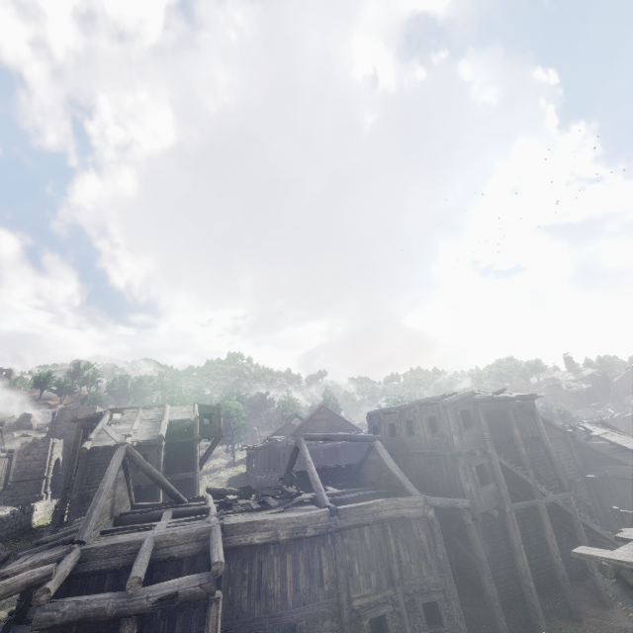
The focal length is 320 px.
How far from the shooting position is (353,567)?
12.8 meters

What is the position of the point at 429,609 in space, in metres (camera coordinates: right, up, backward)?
(5.12, -13.25, -14.30)

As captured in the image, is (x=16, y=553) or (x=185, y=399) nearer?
(x=16, y=553)

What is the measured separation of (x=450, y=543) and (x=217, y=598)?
15.9 metres

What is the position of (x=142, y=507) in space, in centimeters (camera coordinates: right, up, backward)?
(-1016, -1121, -1853)

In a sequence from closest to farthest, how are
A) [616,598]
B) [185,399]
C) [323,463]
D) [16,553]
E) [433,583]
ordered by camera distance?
[616,598]
[433,583]
[16,553]
[323,463]
[185,399]

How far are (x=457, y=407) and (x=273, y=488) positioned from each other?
1124cm

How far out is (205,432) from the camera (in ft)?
97.0

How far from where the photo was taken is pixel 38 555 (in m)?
11.6

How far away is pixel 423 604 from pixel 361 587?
465 centimetres

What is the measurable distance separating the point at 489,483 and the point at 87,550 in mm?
17913

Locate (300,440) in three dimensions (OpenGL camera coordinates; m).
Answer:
(-0.95, -7.20, -18.36)

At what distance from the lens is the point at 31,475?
3241 cm

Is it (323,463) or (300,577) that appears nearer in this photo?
(300,577)

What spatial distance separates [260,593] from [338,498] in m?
5.34

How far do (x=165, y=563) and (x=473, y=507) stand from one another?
1387 centimetres

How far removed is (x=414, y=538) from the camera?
1394cm

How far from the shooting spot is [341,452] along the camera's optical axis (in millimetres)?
30453

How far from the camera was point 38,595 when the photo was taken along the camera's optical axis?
27.6 feet

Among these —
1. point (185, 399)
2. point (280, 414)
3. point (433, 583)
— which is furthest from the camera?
point (280, 414)

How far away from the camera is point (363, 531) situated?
1343cm

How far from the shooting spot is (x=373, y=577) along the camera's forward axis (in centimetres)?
1286
